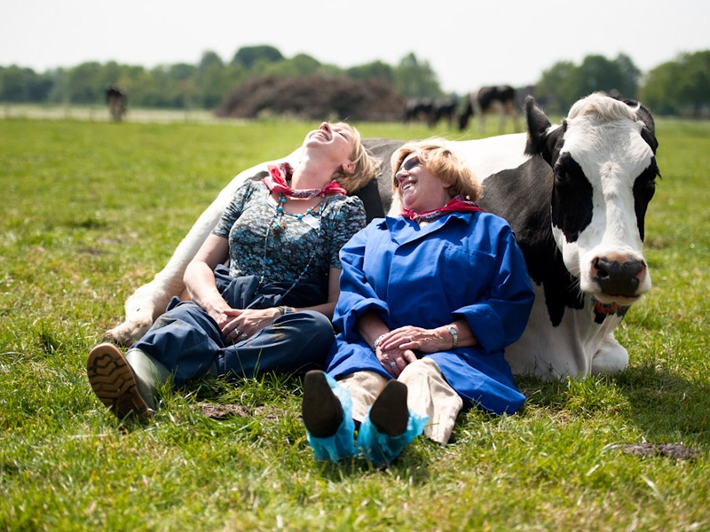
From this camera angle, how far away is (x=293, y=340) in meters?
3.73

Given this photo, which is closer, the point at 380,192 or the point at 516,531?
the point at 516,531

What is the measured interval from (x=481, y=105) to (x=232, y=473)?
124 ft

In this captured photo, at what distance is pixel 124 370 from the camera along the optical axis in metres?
3.12

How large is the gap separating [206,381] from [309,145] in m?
1.69

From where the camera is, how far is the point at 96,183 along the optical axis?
12522 millimetres

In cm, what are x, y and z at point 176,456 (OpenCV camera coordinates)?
(-77, 82, 293)

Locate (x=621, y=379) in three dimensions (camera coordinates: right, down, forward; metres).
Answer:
(1.69, 0.72, 4.30)

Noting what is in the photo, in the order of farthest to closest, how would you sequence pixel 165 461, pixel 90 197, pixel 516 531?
pixel 90 197
pixel 165 461
pixel 516 531

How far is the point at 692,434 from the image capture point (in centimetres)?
332

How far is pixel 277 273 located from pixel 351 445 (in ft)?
5.32

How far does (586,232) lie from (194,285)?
7.58ft

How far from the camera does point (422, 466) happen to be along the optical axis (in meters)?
2.88

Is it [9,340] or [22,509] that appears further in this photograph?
[9,340]

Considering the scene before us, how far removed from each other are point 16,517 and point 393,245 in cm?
224

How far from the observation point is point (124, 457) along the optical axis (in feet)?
9.46

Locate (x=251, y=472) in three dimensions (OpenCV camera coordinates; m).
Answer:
(-0.43, 0.86, 2.85)

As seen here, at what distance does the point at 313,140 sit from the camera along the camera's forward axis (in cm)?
447

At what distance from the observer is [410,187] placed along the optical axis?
4.02 meters

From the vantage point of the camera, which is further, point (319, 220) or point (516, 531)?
point (319, 220)

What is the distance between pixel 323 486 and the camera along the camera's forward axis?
2.69 m

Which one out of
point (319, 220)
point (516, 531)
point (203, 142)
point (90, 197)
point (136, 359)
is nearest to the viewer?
point (516, 531)

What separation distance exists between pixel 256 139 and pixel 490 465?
78.0ft
